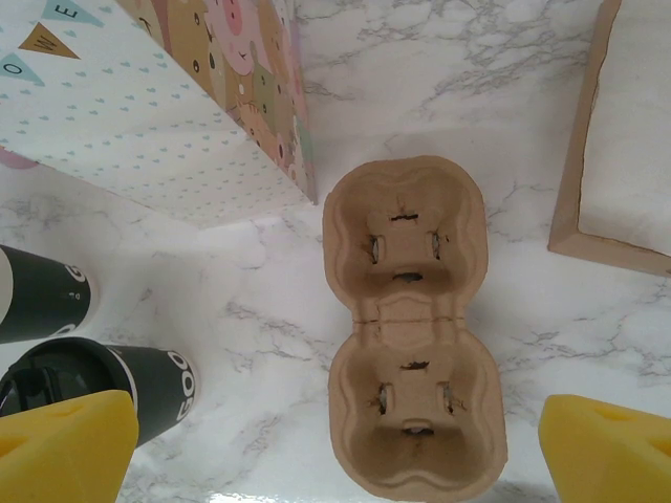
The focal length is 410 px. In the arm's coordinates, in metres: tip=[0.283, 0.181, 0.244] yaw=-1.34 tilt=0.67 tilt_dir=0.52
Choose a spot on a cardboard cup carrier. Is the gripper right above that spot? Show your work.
Cardboard cup carrier: at (412, 335)
Where the gripper would land: (403, 365)
Offset right in the image: about 0.009 m
Offset up in the image: about 0.020 m
Image right, in the arm's axes = (cos(yaw), sin(yaw)) = (cos(-1.34), sin(-1.34)) = (0.229, -0.973)
Image up, in the arm's axes = (-sin(yaw), cos(yaw)) = (0.973, 0.229)
Move = offset right * image right + offset up * image up = 0.009 * (0.229, -0.973) + 0.020 * (0.973, 0.229) = (0.022, -0.004) m
Goal = tip + move = (0.283, 0.181) + (0.022, -0.004) = (0.305, 0.177) m
Length of the move = sqrt(0.022^2 + (-0.004)^2) = 0.022 m
Lined up (within 0.02 m)? 0.022 >= 0.02, so no
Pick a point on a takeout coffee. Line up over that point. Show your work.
Takeout coffee: at (142, 386)
Where the gripper would land: (403, 365)
Offset right in the image: about -0.162 m
Offset up in the image: about -0.012 m
Image right, in the arm's axes = (cos(yaw), sin(yaw)) = (cos(-1.34), sin(-1.34)) = (0.229, -0.973)
Image up, in the arm's axes = (-sin(yaw), cos(yaw)) = (0.973, 0.229)
Move = offset right * image right + offset up * image up = -0.162 * (0.229, -0.973) + (-0.012) * (0.973, 0.229) = (-0.049, 0.155) m
Goal = tip + move = (0.283, 0.181) + (-0.049, 0.155) = (0.234, 0.336) m
Length of the move = sqrt((-0.049)^2 + 0.155^2) = 0.163 m
Lined up to begin with (within 0.02 m)? 0.163 >= 0.02, so no
